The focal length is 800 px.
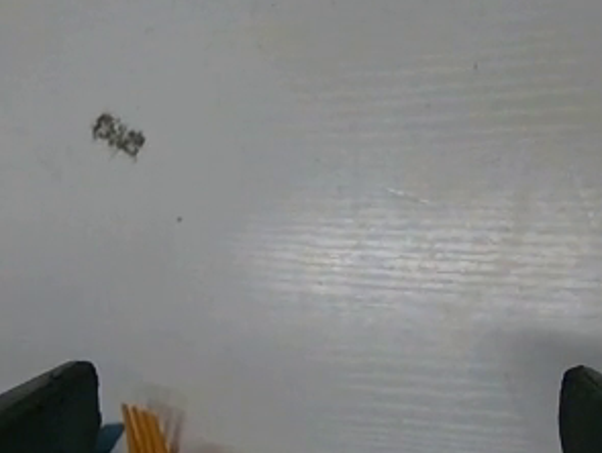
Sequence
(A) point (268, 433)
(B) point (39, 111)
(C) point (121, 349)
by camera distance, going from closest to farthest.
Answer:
(A) point (268, 433) < (C) point (121, 349) < (B) point (39, 111)

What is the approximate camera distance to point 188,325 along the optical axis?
1.000 feet

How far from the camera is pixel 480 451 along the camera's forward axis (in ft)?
0.79

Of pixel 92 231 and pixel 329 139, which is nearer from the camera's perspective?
pixel 329 139

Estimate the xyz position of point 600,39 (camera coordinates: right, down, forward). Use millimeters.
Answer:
(85, -53, 226)

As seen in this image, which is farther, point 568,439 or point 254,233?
point 254,233

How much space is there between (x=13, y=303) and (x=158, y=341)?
87 mm

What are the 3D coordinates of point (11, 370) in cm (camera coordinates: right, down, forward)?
(-12.8, 6.4, 36.0)

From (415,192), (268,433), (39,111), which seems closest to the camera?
(415,192)

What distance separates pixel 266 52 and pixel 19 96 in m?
0.13

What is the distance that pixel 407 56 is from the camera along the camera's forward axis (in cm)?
25.9

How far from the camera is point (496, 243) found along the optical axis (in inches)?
9.44

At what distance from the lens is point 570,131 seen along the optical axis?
0.752ft

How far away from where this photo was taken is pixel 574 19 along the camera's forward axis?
23.0 cm

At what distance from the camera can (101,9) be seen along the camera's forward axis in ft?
1.10

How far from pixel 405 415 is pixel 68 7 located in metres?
0.22

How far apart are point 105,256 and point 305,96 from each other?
0.363 ft

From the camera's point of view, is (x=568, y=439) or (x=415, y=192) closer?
(x=568, y=439)

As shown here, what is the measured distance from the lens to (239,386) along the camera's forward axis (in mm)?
290

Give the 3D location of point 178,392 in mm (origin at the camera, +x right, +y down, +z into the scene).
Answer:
(-46, 64, 306)

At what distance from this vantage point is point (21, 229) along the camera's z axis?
358mm

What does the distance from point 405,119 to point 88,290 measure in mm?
155

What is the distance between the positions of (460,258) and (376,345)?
41mm
